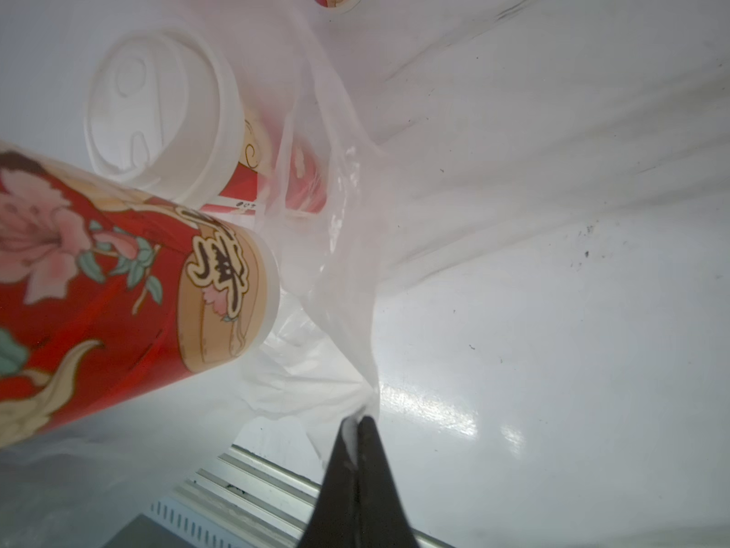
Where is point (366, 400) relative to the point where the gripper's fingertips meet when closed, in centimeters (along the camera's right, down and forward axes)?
(0.3, 6.6, 20.4)

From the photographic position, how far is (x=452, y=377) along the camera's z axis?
281mm

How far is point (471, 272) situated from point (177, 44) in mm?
247

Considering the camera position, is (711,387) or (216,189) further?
(711,387)

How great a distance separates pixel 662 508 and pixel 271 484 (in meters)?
0.344

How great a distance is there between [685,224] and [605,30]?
0.151m

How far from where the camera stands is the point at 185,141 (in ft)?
0.446

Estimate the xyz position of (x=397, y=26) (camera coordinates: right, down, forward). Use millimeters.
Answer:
(30, -216, 280)

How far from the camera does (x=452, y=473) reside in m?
0.285

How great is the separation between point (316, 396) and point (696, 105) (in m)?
0.380

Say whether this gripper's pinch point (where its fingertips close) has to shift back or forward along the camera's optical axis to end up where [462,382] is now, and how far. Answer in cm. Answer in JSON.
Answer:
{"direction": "forward", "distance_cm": 18.2}

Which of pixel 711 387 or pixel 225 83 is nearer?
pixel 225 83

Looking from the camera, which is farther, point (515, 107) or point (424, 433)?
point (424, 433)

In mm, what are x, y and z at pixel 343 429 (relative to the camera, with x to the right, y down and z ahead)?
(-6, 41, 87)

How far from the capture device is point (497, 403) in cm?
27.2

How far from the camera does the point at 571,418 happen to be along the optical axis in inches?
10.11

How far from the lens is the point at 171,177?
0.140 m

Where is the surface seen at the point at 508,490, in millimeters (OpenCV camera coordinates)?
(122, 172, 272)

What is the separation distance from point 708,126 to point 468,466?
306 mm

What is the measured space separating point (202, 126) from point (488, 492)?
1.094 ft

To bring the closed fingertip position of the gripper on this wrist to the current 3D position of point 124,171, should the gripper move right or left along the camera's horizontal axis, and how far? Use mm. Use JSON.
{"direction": "left", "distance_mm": 111}

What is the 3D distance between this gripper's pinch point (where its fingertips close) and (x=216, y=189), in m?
0.129

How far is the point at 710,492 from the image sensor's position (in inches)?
9.26

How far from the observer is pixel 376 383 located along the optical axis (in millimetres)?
300

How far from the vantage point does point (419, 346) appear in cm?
28.8
